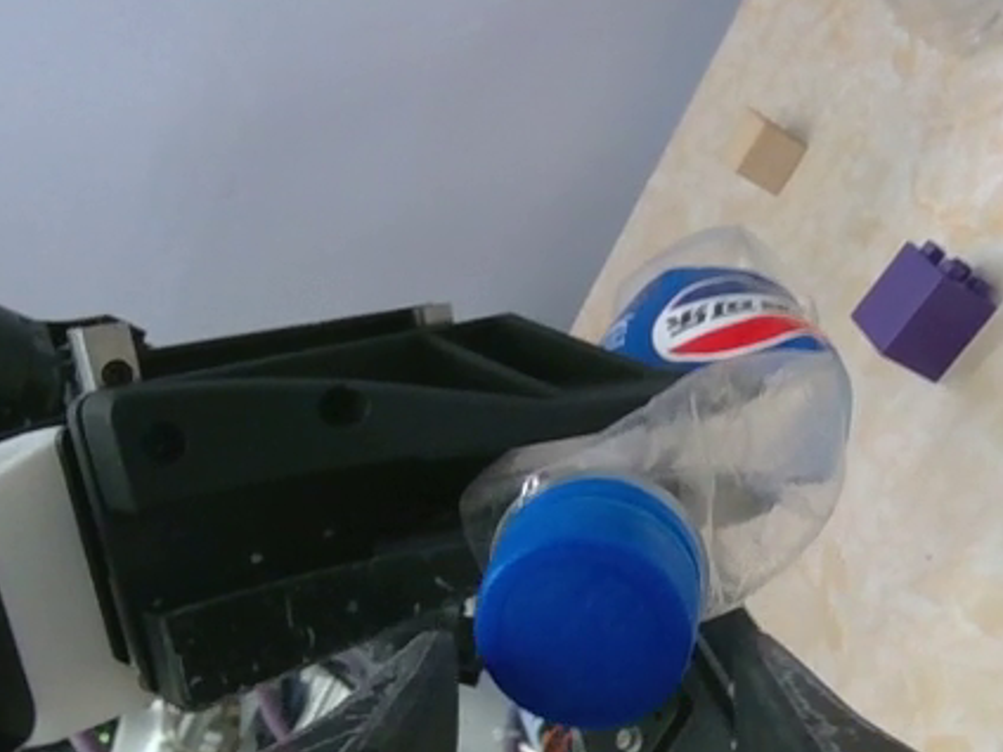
**Shove the bottle @ [635, 526] away from the purple brick @ [928, 308]: does it go left or right in this picture?**
left

**At a constant speed, which of the purple brick @ [928, 308] or the bottle @ [635, 526] would the camera reach sooner if heading straight for it?**
the bottle

**After turning this image a quarter turn counterclockwise, is the purple brick @ [928, 308] below or above the bottle @ [635, 526]?**
above

**If the purple brick @ [928, 308] is ranked as less distant from the camera than the bottle @ [635, 526], is that ranking wrong or correct?**
wrong

**In a Cartesian frame with y pointing up over the image, would subtracting the y of the bottle @ [635, 526] from the y of the purple brick @ [928, 308] give a negative or positive number?**
positive

